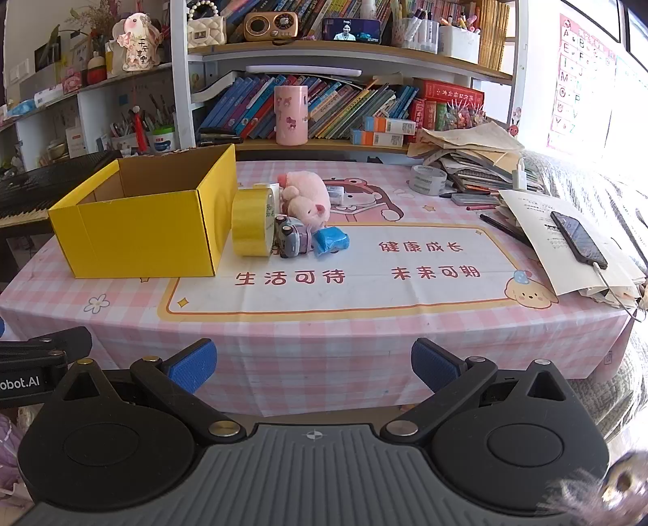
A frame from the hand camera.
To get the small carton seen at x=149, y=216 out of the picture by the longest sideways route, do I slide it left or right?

Right.

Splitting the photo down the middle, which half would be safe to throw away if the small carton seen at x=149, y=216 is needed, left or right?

Right.

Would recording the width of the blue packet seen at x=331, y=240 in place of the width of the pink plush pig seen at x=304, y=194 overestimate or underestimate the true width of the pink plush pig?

Underestimate.

